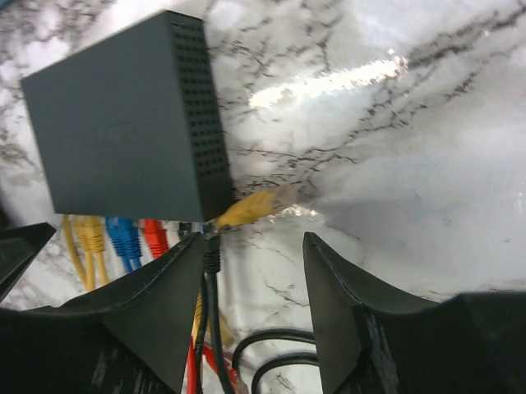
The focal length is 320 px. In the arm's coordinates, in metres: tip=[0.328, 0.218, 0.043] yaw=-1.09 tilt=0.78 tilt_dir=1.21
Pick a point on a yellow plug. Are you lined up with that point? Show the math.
Yellow plug: pixel (269, 201)
Spot straight below the gripper: (283, 220)
Error right in the picture ≈ -0.006 m
Error up in the picture ≈ 0.011 m
Picture right, in the arm's axes = (cos(yaw), sin(yaw)) = (cos(-1.09), sin(-1.09)) = (0.462, -0.887)
Picture up, in the arm's axes = (-sin(yaw), cos(yaw)) = (0.887, 0.462)
Move = error right × picture right + error up × picture up = -0.006 × (0.462, -0.887) + 0.011 × (0.887, 0.462) = (0.007, 0.010) m
New position = tip + move = (0.328, 0.218) + (0.007, 0.010) = (0.335, 0.228) m
Distance to move = √(0.007² + 0.010²) = 0.012 m
Lined up (within 0.02 m)? 0.012 < 0.02, so yes
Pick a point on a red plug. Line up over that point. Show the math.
Red plug: pixel (154, 231)
Spot straight below the gripper: (283, 220)
Error right in the picture ≈ -0.080 m
Error up in the picture ≈ -0.017 m
Picture right, in the arm's axes = (cos(yaw), sin(yaw)) = (cos(-1.09), sin(-1.09)) = (0.462, -0.887)
Picture up, in the arm's axes = (-sin(yaw), cos(yaw)) = (0.887, 0.462)
Move = error right × picture right + error up × picture up = -0.080 × (0.462, -0.887) + (-0.017) × (0.887, 0.462) = (-0.052, 0.063) m
New position = tip + move = (0.328, 0.218) + (-0.052, 0.063) = (0.276, 0.281) m
Distance to move = √((-0.052)² + 0.063²) = 0.082 m
Lined up before the move (within 0.02 m)? 0.082 ≥ 0.02, so no
